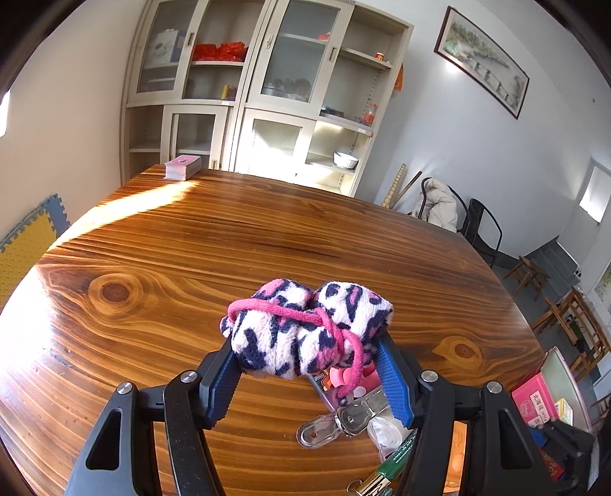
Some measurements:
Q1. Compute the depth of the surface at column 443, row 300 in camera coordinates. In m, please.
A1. 0.352

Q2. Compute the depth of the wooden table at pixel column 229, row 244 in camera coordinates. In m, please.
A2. 0.316

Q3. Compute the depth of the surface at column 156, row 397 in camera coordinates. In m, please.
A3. 0.063

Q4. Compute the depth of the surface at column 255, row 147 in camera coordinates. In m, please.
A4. 1.287

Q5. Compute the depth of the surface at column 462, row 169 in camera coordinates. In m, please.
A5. 1.766

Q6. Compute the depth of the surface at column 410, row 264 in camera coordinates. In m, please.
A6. 0.408

